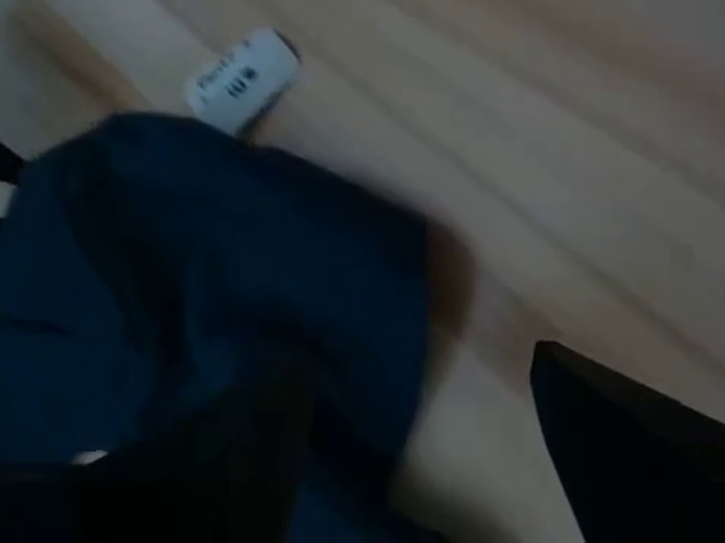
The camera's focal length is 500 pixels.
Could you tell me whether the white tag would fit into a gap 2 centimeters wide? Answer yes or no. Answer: No.
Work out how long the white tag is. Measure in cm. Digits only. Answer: 5.2
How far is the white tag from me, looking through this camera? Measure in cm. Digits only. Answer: 21.9
